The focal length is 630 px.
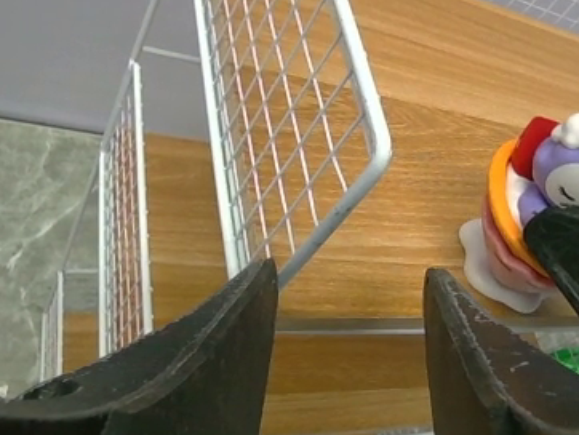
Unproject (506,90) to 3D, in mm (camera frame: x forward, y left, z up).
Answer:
(288, -104, 61)

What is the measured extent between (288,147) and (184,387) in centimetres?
13.1

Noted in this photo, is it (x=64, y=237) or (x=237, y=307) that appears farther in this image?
(x=64, y=237)

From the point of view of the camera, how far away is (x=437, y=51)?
279 millimetres

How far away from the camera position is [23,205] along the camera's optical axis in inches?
24.32

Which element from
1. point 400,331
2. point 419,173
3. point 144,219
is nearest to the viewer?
point 400,331

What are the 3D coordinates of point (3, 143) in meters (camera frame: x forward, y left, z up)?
(0.644, 0.273, 0.073)

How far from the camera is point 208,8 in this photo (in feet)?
0.752

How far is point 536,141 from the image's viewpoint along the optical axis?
16.9 centimetres

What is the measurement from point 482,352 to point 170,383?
0.043m

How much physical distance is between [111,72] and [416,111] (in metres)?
0.454

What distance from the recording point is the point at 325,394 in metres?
0.350

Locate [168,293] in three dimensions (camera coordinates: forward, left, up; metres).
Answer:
(0.347, 0.063, -0.040)

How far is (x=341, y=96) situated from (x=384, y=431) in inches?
8.26

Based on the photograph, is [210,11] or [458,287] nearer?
[458,287]

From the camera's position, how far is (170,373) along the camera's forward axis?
0.086 meters

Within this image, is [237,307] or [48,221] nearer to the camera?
[237,307]

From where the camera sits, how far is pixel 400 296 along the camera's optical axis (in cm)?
18.9

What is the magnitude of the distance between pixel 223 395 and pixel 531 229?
0.323 feet

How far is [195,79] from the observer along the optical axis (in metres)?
0.648

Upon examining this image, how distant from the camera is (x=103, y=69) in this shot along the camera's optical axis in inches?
24.63

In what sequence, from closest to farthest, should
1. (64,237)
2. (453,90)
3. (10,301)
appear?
(453,90) → (10,301) → (64,237)

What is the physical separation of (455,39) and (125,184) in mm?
186
